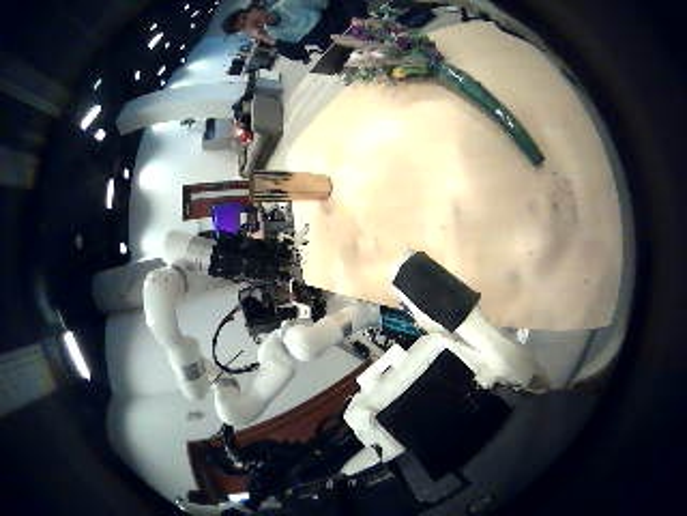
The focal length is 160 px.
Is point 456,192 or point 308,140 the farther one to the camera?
point 308,140

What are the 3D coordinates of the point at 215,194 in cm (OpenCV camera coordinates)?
(-302.6, -146.9, 325.5)

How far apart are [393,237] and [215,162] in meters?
4.715

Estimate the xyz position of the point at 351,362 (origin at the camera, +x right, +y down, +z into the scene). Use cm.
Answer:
(13.6, 120.8, 161.5)

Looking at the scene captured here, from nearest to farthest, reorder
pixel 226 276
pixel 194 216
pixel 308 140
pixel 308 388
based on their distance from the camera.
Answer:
pixel 226 276 < pixel 308 140 < pixel 308 388 < pixel 194 216

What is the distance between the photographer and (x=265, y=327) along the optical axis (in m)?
0.270

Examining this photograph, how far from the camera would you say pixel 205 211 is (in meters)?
3.050

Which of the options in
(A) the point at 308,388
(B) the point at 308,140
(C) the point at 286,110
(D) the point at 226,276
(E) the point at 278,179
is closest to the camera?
(D) the point at 226,276

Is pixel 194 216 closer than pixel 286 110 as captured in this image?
No

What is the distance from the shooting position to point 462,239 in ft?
0.946

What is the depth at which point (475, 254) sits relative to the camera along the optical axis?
0.270 m

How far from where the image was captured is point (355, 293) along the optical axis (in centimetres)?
58.8

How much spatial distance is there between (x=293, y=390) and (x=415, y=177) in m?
1.817

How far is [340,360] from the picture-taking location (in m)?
1.667

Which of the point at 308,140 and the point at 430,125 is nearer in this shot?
the point at 430,125

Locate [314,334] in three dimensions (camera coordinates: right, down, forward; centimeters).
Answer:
(-7.1, 23.2, 44.1)

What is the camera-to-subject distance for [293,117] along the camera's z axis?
6.677 feet

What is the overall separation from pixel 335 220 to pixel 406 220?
0.933 ft

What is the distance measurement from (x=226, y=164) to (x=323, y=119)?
424.1cm

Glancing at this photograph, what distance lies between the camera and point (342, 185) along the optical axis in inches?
21.24

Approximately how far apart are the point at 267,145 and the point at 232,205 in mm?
1708

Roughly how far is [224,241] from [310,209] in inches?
20.17

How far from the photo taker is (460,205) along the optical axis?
27.9 centimetres
